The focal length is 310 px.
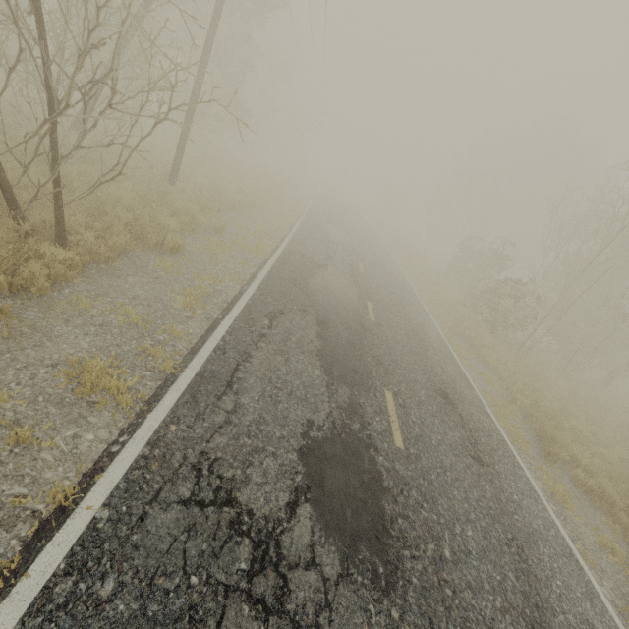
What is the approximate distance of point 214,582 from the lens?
108 inches

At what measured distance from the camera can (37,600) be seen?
224 cm

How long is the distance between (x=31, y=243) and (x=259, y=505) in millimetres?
5497

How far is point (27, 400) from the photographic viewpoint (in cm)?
345

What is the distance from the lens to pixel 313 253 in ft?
43.5

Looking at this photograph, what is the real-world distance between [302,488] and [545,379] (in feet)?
46.9

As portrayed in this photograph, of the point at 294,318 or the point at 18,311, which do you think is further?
the point at 294,318

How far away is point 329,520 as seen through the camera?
3676mm

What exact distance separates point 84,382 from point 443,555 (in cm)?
500

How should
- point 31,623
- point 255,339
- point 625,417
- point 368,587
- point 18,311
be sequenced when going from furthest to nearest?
point 625,417 → point 255,339 → point 18,311 → point 368,587 → point 31,623

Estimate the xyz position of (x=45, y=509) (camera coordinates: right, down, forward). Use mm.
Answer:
(-2277, 1653, 2664)

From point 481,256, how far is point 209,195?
19.2m

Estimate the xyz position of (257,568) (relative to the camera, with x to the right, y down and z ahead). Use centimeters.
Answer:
(-54, 239, 296)

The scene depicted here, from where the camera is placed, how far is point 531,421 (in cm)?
998

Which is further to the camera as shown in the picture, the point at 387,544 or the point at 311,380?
the point at 311,380

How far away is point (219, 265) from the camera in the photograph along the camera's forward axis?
8531mm

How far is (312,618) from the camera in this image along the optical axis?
282 cm

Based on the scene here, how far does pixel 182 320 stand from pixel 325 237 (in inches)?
490

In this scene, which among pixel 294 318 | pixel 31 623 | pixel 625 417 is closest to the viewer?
pixel 31 623

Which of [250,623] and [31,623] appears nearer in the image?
[31,623]

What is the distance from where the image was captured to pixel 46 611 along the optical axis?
221 cm

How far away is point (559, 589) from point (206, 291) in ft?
25.6

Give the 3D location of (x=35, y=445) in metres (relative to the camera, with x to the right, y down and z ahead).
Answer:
(-2.76, 1.30, 3.12)
